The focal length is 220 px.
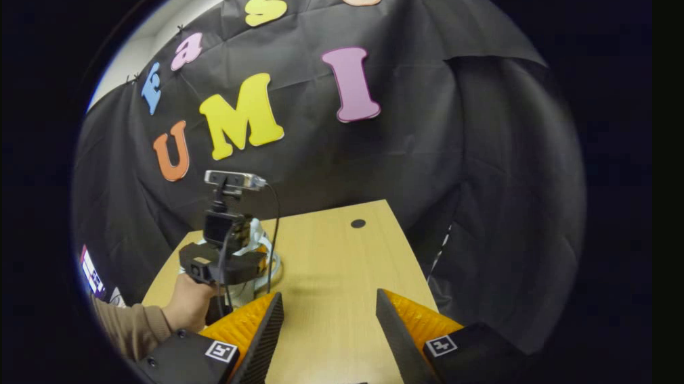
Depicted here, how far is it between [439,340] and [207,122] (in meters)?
1.05

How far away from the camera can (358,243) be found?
2.442ft

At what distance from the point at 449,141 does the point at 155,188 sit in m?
1.52

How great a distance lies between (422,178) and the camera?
974mm

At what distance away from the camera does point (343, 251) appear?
72.1 cm

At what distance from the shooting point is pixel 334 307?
504mm

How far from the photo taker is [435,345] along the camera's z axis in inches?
2.67

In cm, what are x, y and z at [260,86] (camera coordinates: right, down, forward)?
(-31.2, -50.3, 77.0)

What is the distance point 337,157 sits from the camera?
0.91 m

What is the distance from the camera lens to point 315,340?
1.345 ft

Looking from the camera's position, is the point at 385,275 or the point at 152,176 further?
the point at 152,176

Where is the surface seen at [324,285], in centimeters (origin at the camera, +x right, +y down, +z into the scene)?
(-4.8, 30.3, 58.6)

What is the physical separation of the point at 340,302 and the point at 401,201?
0.63 m

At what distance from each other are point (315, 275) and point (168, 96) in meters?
1.15

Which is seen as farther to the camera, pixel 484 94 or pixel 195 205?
pixel 195 205

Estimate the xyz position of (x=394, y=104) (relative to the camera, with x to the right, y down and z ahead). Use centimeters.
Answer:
(21.8, -41.3, 83.7)

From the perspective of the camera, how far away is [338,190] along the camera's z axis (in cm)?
96.3

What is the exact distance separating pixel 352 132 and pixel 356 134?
17 millimetres

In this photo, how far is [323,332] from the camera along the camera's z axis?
0.43m

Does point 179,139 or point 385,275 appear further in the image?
point 179,139

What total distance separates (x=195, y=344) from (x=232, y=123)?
0.95 metres
